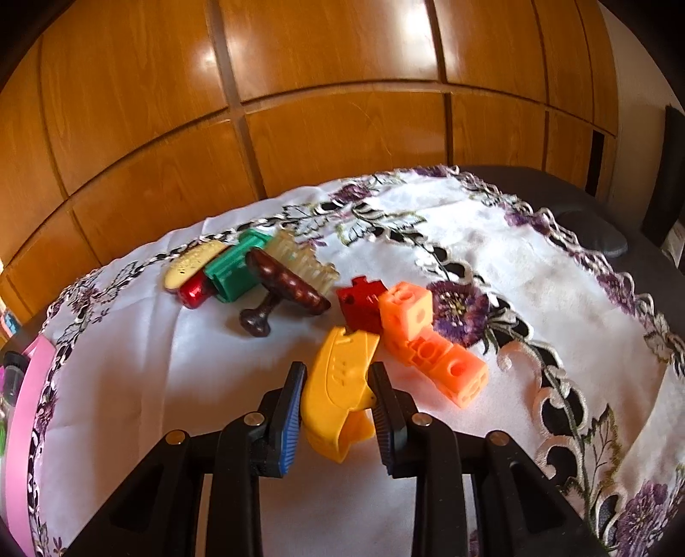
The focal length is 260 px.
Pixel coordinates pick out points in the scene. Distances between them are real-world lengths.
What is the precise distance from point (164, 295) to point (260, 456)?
0.224 meters

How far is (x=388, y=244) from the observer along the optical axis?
23.2cm

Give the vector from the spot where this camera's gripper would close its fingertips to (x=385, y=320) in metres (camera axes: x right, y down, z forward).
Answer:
(0.024, -0.026, 0.005)

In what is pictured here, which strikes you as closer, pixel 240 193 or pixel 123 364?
pixel 123 364

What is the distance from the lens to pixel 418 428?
0.074 metres

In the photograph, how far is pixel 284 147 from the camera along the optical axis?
382 millimetres

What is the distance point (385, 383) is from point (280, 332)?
94 millimetres

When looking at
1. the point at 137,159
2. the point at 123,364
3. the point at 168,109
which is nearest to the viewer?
the point at 123,364

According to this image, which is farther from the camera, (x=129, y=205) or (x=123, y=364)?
(x=129, y=205)

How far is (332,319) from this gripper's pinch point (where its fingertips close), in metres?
0.053

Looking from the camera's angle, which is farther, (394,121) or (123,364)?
(394,121)

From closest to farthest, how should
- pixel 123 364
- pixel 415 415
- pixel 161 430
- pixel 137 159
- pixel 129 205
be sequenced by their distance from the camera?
pixel 415 415 < pixel 161 430 < pixel 123 364 < pixel 137 159 < pixel 129 205

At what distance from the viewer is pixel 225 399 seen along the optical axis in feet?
0.449

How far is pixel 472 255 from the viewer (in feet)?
0.672

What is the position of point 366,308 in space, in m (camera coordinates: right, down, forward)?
(0.018, 0.006, 0.161)

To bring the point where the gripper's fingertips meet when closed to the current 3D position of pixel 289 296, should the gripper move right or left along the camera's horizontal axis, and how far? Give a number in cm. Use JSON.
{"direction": "left", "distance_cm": 2.7}

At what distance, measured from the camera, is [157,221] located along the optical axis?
1.267ft

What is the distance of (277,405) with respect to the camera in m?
0.086

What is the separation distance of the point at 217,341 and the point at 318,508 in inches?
5.14

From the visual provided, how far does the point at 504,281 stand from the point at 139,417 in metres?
0.284

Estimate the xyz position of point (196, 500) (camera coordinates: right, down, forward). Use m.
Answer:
(-0.041, 0.059, 0.052)

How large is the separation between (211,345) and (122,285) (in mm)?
218

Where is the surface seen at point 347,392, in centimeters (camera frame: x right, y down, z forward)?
(0.4, 3.7, 10.1)

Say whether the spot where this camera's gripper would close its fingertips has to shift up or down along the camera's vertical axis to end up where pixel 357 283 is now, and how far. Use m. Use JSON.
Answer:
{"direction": "up", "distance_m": 0.048}

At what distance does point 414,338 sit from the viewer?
0.420 feet

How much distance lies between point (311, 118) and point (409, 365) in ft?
1.352

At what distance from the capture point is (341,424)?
9.1 centimetres
